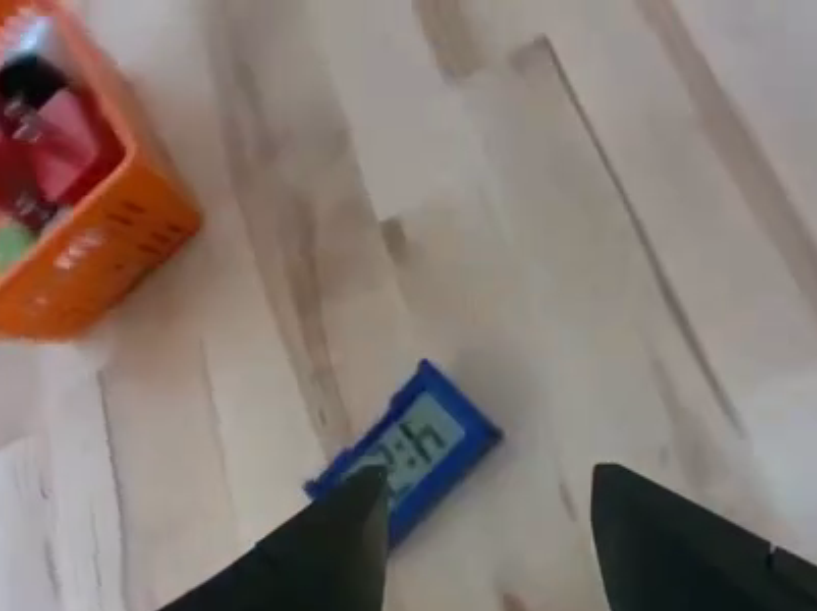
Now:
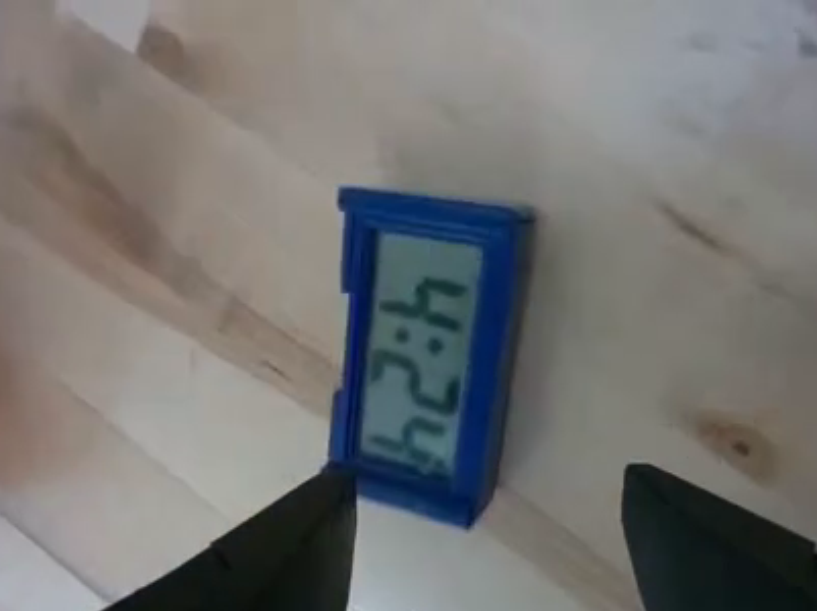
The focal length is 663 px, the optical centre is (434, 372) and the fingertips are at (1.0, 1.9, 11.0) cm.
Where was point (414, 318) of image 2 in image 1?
[410, 441]
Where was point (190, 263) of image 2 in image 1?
[322, 333]
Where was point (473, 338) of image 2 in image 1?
[430, 472]
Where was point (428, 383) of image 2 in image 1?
[393, 477]
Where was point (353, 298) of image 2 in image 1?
[389, 411]
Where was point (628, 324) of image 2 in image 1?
[507, 522]
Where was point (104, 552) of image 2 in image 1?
[138, 448]
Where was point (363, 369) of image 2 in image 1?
[367, 447]
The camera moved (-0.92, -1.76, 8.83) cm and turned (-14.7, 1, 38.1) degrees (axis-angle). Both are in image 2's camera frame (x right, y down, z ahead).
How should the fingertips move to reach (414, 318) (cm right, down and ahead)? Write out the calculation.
Match in image 1: (410, 441)
Lens distortion: small
Without the rotation = (410, 441) rotated by (14.7, -1, -38.1) degrees = (392, 286)
Parallax in y = 286 − 318 = -32 px
Pixels from centre = 286 − 372 = -86 px
Depth = (focal length × move down − pixels from centre × move ahead) / parallax = (663 × (-1.76) − (-86) × 8.83) / (-32) = (-1166.88 − (-759.38)) / (-32) = -407.5 / (-32) = 12.7 cm
Right of the camera = (x − centre x) × depth / focal length = (414 − 434) × 12.7 / 663 = -0.4 cm
Down from the camera = (y − centre y) × depth / focal length = (318 − 372) × 12.7 / 663 = -1.0 cm
From the fingertips = (right, down, depth) − fingertips = (-0.4, -1.0, 12.7) − (1.0, 1.9, 11.0) = (-1.4, -2.9, 1.7) cm
If I closed now, would that point be between the fingertips? no
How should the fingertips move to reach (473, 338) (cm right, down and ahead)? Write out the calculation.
Match in image 1: (430, 472)
Lens distortion: small
Without the rotation = (430, 472) rotated by (14.7, -1, -38.1) degrees = (427, 298)
Parallax in x = 427 − 473 = -46 px
Pixels from centre = 427 − 434 = -7 px
Depth = (focal length × move right − pixels from centre × move ahead) / parallax = (663 × (-0.92) − (-7) × 8.83) / (-46) = (-609.96 − (-61.81)) / (-46) = -548.15 / (-46) = 11.9 cm
Right of the camera = (x − centre x) × depth / focal length = (473 − 434) × 11.9 / 663 = 0.7 cm
Down from the camera = (y − centre y) × depth / focal length = (338 − 372) × 11.9 / 663 = -0.6 cm
From the fingertips = (right, down, depth) − fingertips = (0.7, -0.6, 11.9) − (1.0, 1.9, 11.0) = (-0.3, -2.5, 0.9) cm
If I closed now, would that point be between the fingertips? no
